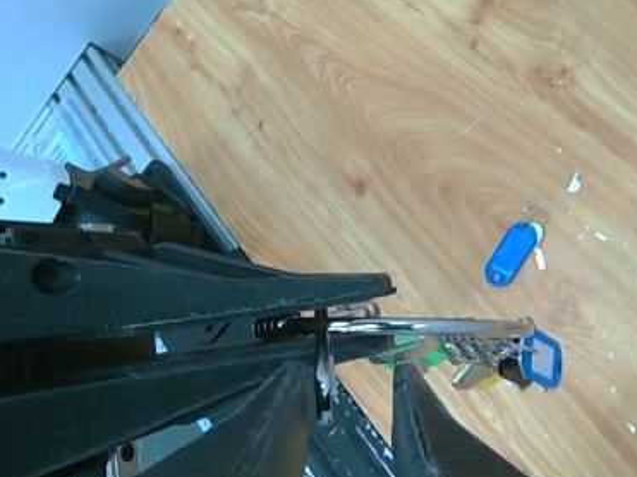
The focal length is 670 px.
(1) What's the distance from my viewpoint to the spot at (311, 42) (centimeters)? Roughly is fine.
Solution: 62 cm
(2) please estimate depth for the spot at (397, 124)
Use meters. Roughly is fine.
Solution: 0.54 m
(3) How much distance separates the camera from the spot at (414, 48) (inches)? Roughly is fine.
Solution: 22 in
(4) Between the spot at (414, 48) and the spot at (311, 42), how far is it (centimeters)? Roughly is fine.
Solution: 11 cm
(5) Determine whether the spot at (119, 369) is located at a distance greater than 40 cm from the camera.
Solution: no
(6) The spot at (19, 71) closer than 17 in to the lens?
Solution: no
